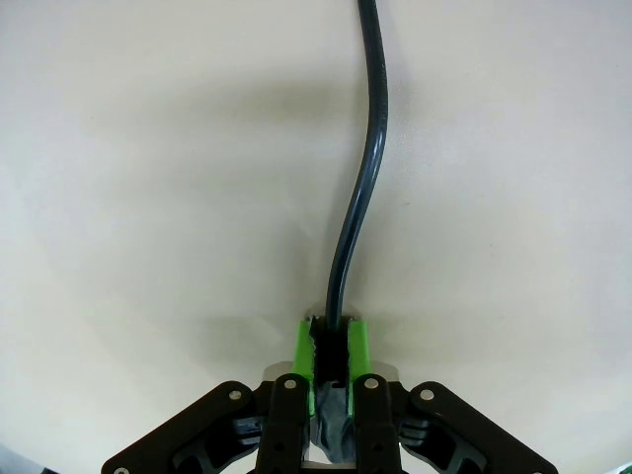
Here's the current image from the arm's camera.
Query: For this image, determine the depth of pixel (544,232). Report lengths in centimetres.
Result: About 13.9 centimetres
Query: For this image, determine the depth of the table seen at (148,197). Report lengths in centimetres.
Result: About 14.3 centimetres
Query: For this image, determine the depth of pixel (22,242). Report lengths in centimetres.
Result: About 15.5 centimetres
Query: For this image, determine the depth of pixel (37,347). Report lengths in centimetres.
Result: About 18.1 centimetres
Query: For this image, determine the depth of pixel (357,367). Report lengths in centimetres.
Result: About 11.3 centimetres
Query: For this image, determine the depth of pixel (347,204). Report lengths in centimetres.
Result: About 14.0 centimetres
